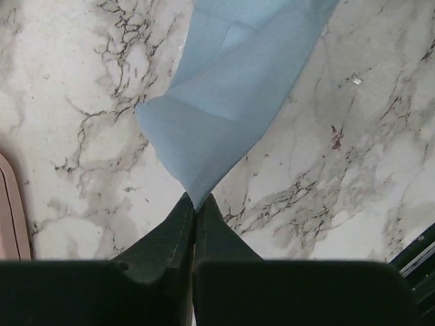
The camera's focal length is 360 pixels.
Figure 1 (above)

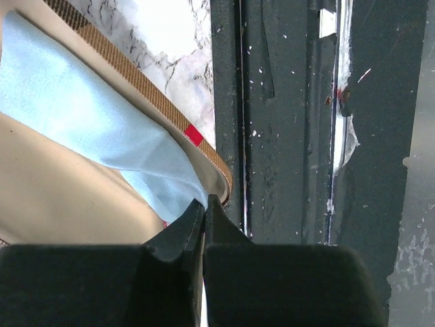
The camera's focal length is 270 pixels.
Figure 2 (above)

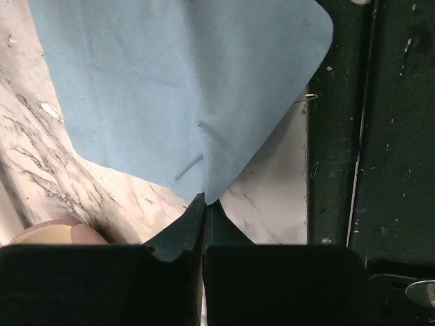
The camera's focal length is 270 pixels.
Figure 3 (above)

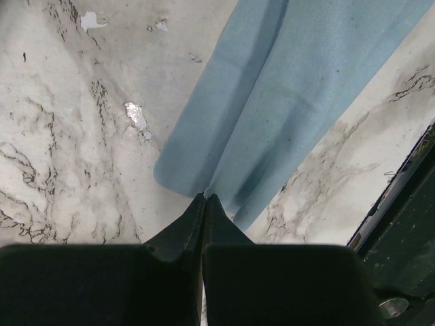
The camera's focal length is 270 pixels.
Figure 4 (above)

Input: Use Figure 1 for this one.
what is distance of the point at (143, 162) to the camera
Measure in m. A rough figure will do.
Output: It's roughly 0.23 m from the lens.
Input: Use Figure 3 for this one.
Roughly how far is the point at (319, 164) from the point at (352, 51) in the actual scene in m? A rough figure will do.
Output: That's roughly 0.05 m.
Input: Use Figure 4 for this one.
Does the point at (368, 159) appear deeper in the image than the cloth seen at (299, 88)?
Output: yes
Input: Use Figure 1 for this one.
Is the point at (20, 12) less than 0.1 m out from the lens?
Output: no
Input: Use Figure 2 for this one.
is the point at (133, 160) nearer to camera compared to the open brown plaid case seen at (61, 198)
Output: yes
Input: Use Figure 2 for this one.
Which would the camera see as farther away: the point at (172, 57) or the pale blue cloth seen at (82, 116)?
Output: The point at (172, 57), it's more distant.
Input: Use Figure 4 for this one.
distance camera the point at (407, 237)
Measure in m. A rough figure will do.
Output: That's 0.19 m.
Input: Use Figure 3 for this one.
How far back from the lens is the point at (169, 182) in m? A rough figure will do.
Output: 0.17 m, roughly.
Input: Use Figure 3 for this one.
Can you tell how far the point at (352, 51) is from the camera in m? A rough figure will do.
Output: The point at (352, 51) sits about 0.10 m away.
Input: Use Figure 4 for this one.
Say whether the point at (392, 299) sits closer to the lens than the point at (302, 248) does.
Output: no
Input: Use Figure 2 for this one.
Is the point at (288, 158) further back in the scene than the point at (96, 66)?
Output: yes
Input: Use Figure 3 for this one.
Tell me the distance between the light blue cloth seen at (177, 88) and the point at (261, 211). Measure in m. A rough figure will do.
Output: The distance is about 0.09 m.
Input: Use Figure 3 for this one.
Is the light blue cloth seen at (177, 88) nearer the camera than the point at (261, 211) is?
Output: yes
